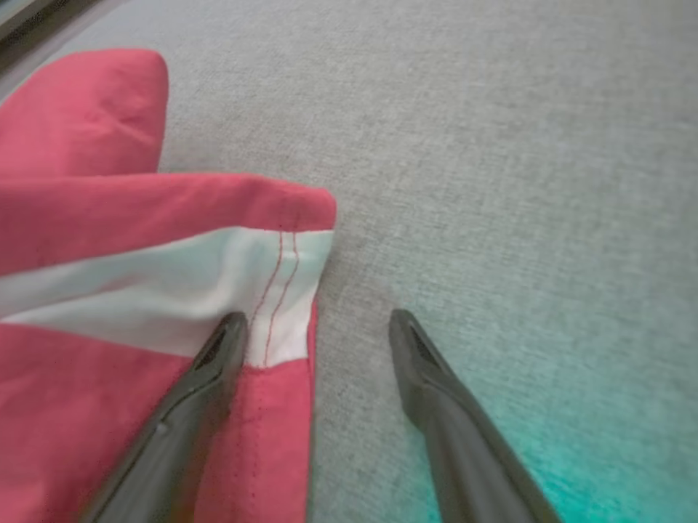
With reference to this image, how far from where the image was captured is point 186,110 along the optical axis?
20.0 cm

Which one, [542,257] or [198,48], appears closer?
[542,257]

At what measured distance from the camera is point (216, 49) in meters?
0.24

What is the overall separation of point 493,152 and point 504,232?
0.108 feet

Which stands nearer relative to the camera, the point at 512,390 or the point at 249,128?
the point at 512,390

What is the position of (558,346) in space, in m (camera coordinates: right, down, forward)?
(0.051, 0.021, 0.091)

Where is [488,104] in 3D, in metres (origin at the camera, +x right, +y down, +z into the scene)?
(0.051, -0.057, 0.142)

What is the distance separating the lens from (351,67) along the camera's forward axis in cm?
18.1

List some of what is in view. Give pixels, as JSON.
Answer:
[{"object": "garment", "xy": [26, 217]}]

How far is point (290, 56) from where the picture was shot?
20.4 cm

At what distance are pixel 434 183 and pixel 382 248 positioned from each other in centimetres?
3.0

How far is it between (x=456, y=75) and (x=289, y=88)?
0.08 metres

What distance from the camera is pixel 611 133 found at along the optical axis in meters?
0.12

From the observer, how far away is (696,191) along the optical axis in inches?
4.19

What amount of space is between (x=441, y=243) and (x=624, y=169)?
58 mm

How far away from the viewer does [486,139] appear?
13.2 cm

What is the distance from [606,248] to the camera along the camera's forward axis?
0.10 metres

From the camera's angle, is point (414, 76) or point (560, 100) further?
point (414, 76)
